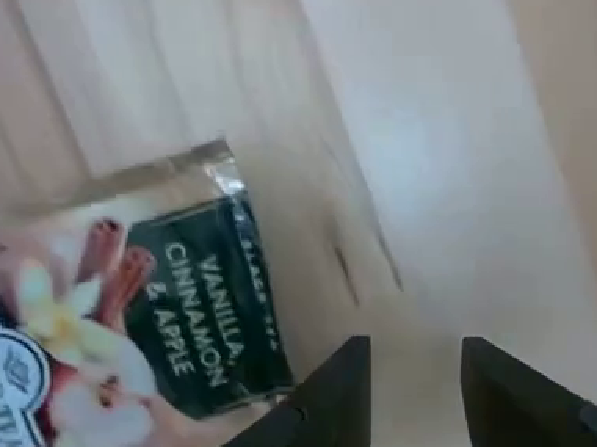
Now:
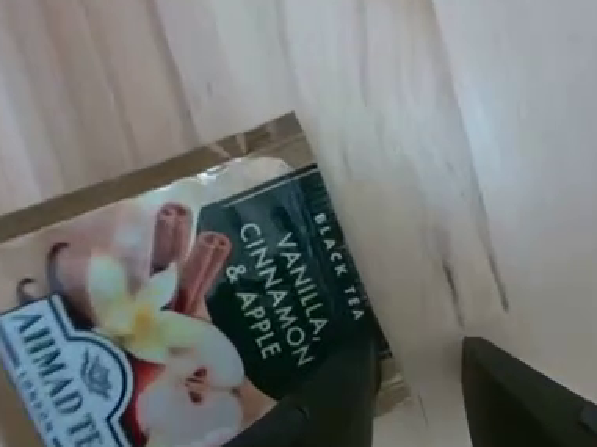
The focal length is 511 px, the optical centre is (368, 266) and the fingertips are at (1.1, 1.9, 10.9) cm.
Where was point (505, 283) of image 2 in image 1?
[397, 263]
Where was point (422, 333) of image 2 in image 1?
[314, 313]
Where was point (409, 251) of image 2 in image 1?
[299, 235]
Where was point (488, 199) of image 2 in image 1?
[378, 196]
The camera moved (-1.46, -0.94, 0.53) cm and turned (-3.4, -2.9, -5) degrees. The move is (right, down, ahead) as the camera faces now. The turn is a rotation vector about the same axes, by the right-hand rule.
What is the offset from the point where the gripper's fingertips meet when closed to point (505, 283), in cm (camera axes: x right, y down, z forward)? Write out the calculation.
In image 1: (397, 263)
Lens distortion: small
With the camera's turn undone = (397, 263) rotated by (3.4, 2.9, 5) degrees = (425, 236)
Parallax in x = 425 - 505 = -80 px
Pixels from centre = 425 - 368 = 57 px
Depth = (focal length * move right - pixels from centre * move ahead) / parallax = (511 * (-1.46) - 57 * 0.53) / (-80) = (-746.06 - 30.21) / (-80) = -776.27 / (-80) = 9.7 cm
Right of the camera = (x - centre x) * depth / focal length = (505 - 368) * 9.7 / 511 = 2.6 cm
Down from the camera = (y - centre y) * depth / focal length = (283 - 266) * 9.7 / 511 = 0.3 cm
From the fingertips = (right, down, depth) - fingertips = (2.6, 0.3, 9.7) - (1.1, 1.9, 10.9) = (1.5, -1.6, -1.2) cm
Would the fingertips close on that exact spot? no
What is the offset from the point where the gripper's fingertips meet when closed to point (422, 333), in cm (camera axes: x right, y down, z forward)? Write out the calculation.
In image 1: (314, 313)
Lens distortion: small
With the camera's turn undone = (314, 313) rotated by (3.4, 2.9, 5) degrees = (338, 279)
Parallax in x = 338 - 422 = -84 px
Pixels from centre = 338 - 368 = -30 px
Depth = (focal length * move right - pixels from centre * move ahead) / parallax = (511 * (-1.46) - (-30) * 0.53) / (-84) = (-746.06 - (-15.9)) / (-84) = -730.16 / (-84) = 8.7 cm
Right of the camera = (x - centre x) * depth / focal length = (422 - 368) * 8.7 / 511 = 0.9 cm
Down from the camera = (y - centre y) * depth / focal length = (333 - 266) * 8.7 / 511 = 1.1 cm
From the fingertips = (right, down, depth) - fingertips = (0.9, 1.1, 8.7) - (1.1, 1.9, 10.9) = (-0.2, -0.8, -2.2) cm
Would the fingertips close on that exact spot? maybe
